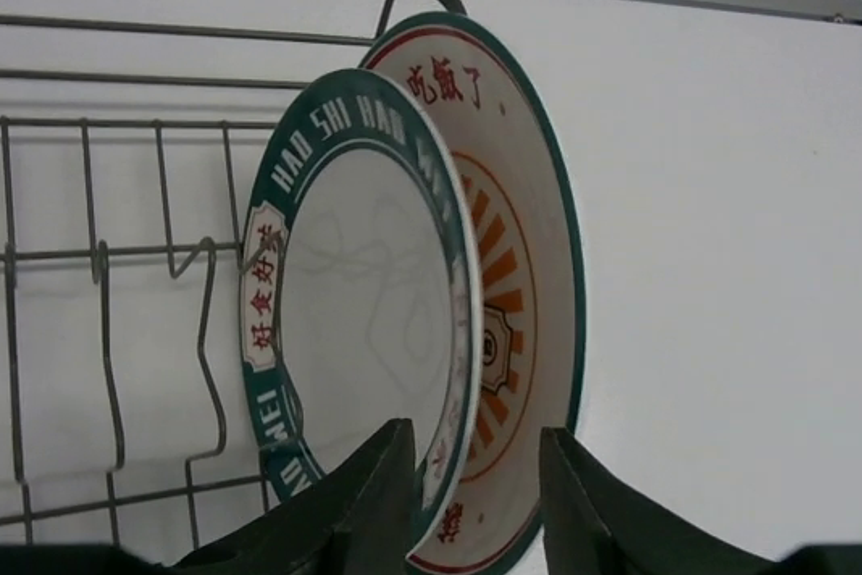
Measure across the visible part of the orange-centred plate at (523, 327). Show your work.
Actual span ≈ 16.7 cm
Edge pixels: (459, 15), (508, 570)
Span in pixels = √((508 − 459)² + (570 − 15)²) = 557 px
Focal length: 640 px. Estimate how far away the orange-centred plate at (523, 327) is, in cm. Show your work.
Depth = focal length × actual span / span in pixels = 640 × 16.7 / 557 = 19.2 cm
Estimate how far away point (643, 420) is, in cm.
38.3
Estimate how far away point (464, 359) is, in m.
0.167
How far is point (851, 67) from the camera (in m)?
0.507
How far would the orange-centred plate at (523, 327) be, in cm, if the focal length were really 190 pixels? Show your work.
Depth = focal length × actual span / span in pixels = 190 × 16.7 / 557 = 5.7 cm
